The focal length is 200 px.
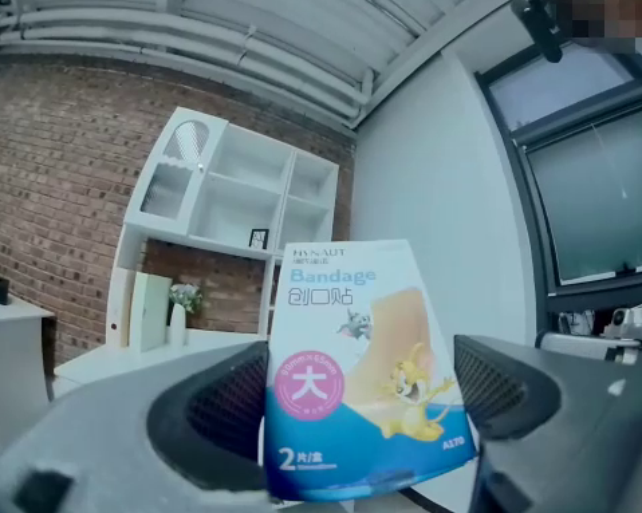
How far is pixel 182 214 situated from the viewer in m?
0.820

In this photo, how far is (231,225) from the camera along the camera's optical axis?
1.151m

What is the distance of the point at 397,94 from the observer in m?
1.301

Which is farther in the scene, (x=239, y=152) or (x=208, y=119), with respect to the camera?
(x=239, y=152)

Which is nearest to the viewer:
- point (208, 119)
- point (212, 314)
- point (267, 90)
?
point (208, 119)

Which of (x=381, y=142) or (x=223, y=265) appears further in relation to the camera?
(x=381, y=142)

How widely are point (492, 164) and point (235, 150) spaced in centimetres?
138.9

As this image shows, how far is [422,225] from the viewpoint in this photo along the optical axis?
0.935 m

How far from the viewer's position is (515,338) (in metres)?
0.452

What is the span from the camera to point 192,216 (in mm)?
852

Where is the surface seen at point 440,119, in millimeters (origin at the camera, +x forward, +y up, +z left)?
(894, 798, -664)

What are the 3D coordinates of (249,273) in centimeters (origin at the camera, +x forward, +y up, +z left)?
(122.0, -10.6, 43.0)

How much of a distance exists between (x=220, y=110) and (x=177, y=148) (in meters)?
0.674

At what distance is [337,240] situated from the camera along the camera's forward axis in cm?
152.3

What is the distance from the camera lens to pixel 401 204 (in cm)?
109.9

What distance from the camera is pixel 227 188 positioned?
1.025 meters

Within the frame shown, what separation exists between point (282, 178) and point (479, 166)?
103.9cm

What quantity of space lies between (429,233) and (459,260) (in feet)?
0.703

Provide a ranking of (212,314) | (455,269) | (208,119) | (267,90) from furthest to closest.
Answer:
(267,90), (212,314), (208,119), (455,269)

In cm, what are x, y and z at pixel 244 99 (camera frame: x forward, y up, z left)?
(132.2, 120.5, 64.1)

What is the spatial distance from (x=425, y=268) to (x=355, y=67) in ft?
5.705

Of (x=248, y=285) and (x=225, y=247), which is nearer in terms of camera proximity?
(x=225, y=247)

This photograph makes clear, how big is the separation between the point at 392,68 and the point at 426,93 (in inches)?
18.17
